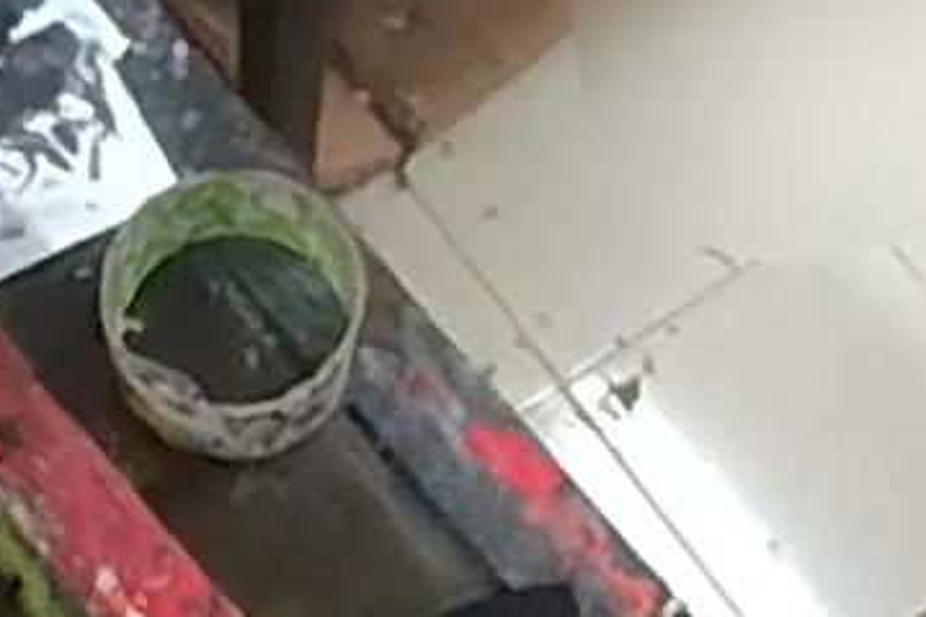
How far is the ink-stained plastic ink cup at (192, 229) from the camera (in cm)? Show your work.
Opposite edges: (233, 171), (233, 463)
True size ≈ 9.4 cm
Size in pixels = 463 − 171 = 292 px
Focal length ≈ 1890 px
Depth = focal length × true size ÷ size in pixels = 1890 × 9.4 ÷ 292 = 60.8 cm
